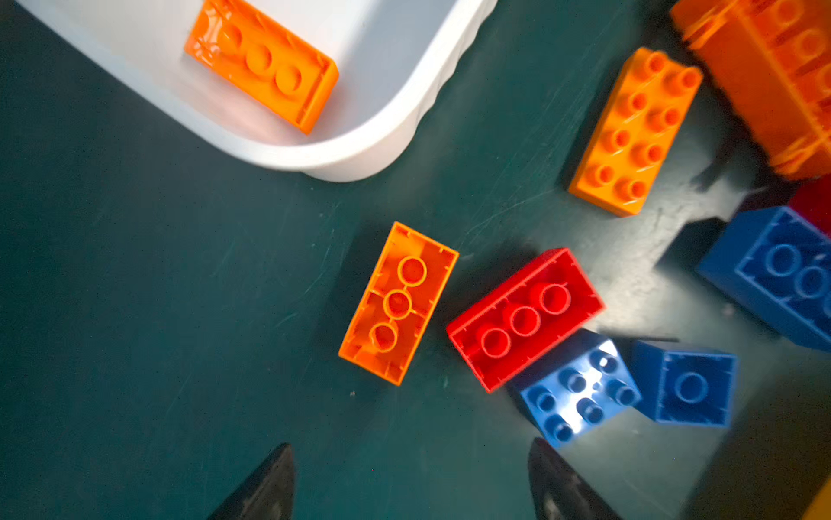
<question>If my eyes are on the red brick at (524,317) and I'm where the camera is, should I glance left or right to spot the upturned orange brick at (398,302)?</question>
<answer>left</answer>
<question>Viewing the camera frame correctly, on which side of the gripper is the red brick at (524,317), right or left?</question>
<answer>right</answer>
